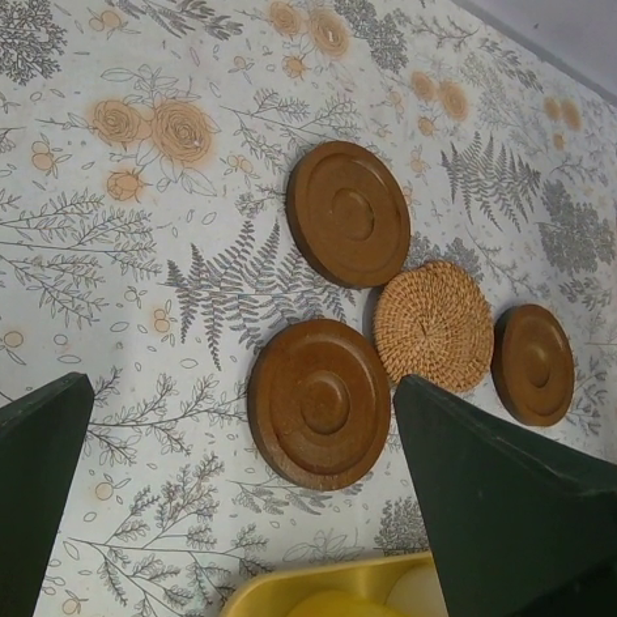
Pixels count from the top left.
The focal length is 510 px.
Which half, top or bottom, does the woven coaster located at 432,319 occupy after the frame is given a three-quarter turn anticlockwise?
Bottom.
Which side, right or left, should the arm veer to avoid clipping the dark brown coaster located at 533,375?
Left.
